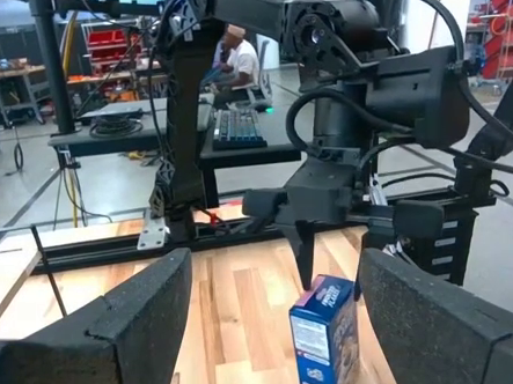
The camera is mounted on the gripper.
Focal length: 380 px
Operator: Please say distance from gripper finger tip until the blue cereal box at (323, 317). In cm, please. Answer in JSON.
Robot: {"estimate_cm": 26.3}
